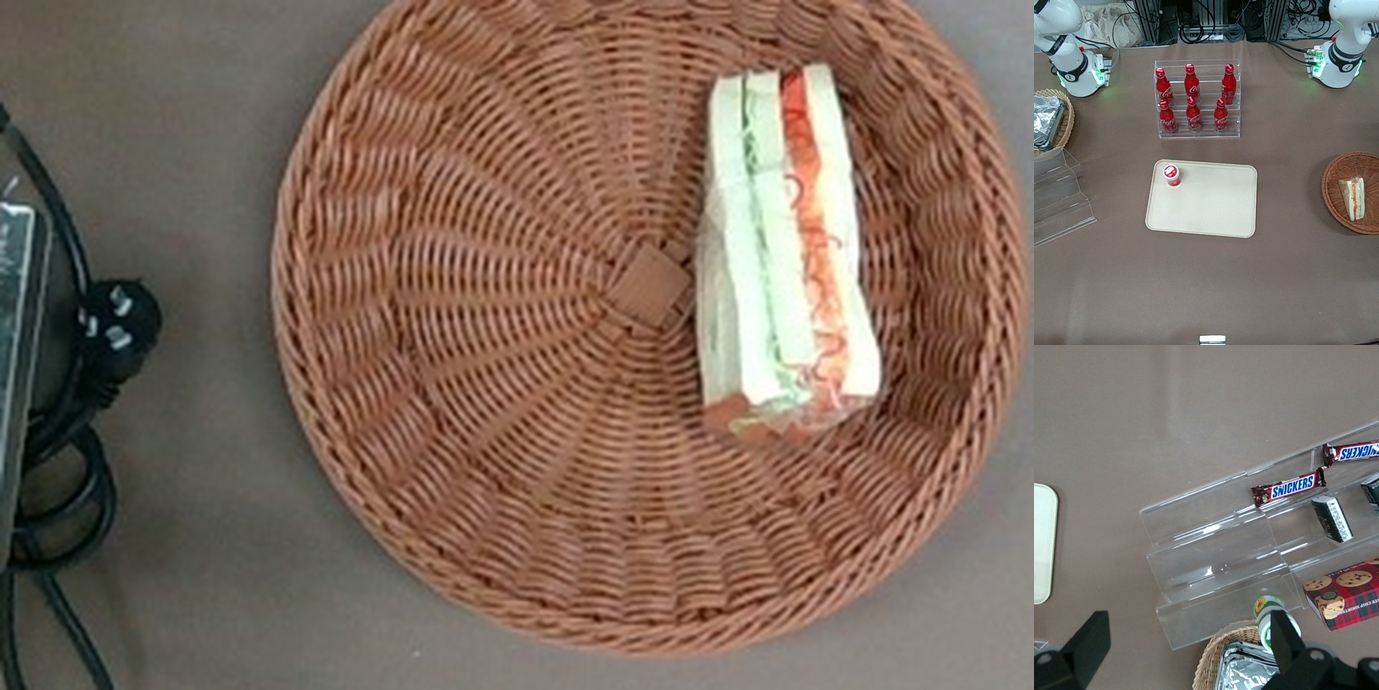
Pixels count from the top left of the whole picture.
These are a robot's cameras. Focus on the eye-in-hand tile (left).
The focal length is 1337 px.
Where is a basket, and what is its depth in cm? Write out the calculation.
Position in the image: (469, 276)
Edge pixels: (272, 281), (1029, 281)
Size in pixels = 1029 − 272 = 757 px
Actual size ≈ 29.2 cm
Depth = focal length × actual size / size in pixels = 1337 × 29.2 / 757 = 51.6 cm
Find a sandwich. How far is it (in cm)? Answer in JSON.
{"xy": [792, 249], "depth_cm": 47.2}
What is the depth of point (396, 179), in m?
0.546
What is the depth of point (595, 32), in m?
0.536
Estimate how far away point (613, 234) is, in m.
0.550
